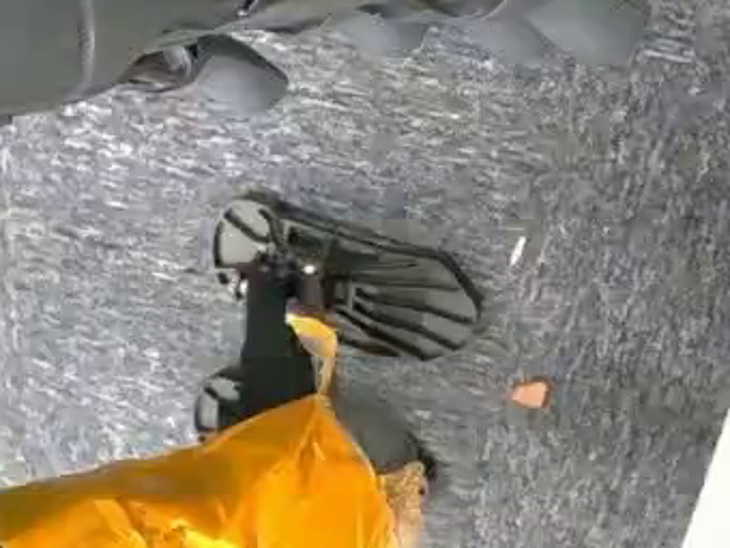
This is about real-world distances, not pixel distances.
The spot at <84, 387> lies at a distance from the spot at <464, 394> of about 406 mm.
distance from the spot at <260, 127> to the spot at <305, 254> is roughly 110 mm
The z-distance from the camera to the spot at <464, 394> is 792 mm.
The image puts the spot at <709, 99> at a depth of 628 mm.
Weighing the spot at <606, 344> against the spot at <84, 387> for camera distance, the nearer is the spot at <606, 344>.
